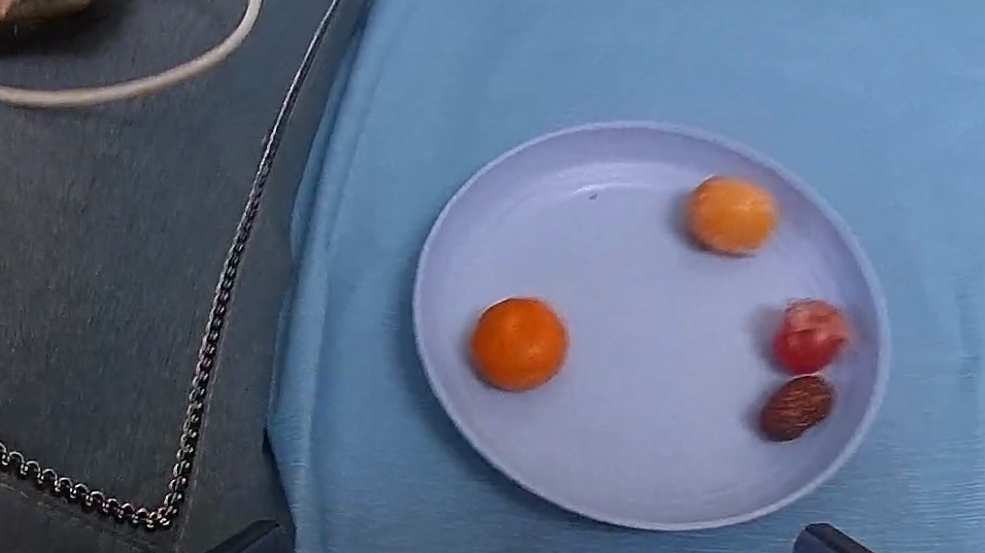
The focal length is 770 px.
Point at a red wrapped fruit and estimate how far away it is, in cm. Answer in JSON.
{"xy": [811, 337], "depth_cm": 30.6}
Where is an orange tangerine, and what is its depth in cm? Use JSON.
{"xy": [520, 344], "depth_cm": 29.2}
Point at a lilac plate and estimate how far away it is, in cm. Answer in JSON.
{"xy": [572, 460], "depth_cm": 29.3}
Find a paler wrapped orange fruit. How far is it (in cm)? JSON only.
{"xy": [732, 213], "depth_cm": 33.3}
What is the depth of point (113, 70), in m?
0.213
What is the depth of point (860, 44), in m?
0.443
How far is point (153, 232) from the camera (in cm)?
23.1
